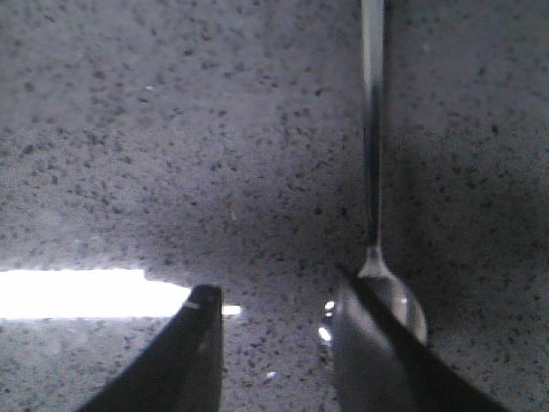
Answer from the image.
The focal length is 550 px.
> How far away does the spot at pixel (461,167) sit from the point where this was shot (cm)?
The camera is 19.3 cm from the spot at pixel (461,167).
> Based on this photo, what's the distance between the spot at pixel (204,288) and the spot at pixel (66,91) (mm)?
About 115 mm.
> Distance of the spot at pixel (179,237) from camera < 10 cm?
Nope
